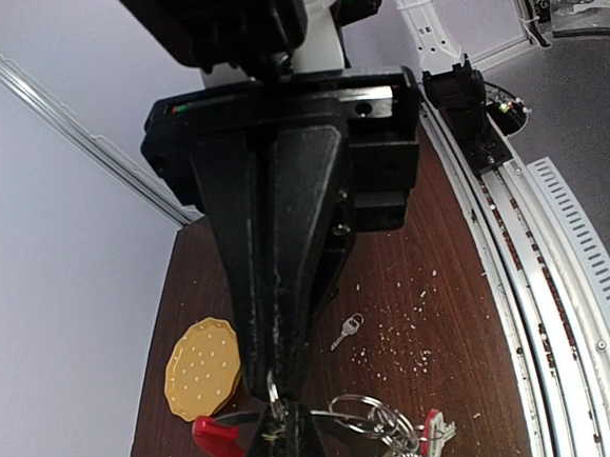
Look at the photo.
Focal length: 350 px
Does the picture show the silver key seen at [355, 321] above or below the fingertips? above
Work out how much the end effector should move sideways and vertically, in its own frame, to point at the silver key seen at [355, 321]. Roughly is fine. right by 10 centimeters and down by 22 centimeters
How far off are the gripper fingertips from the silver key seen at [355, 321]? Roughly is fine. 40 centimeters
